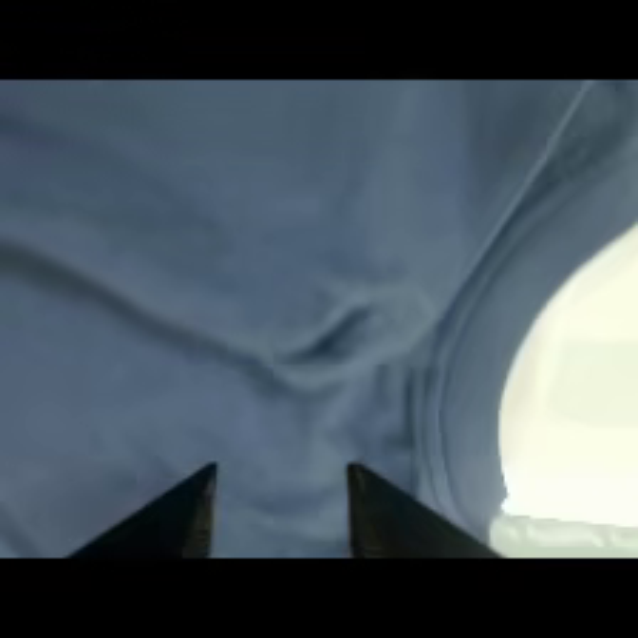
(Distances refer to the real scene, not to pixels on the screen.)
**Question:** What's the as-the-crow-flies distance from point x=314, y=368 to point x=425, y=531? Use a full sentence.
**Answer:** The real-world distance between point x=314, y=368 and point x=425, y=531 is approximately 12.5 centimetres.

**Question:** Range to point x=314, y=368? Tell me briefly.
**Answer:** In camera coordinates, point x=314, y=368 has a depth of 26.3 centimetres.

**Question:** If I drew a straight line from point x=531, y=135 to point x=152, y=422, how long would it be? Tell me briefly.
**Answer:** As the crow flies, point x=531, y=135 to point x=152, y=422 is 18.4 centimetres.

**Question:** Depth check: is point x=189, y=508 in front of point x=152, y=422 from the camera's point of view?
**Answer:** Yes

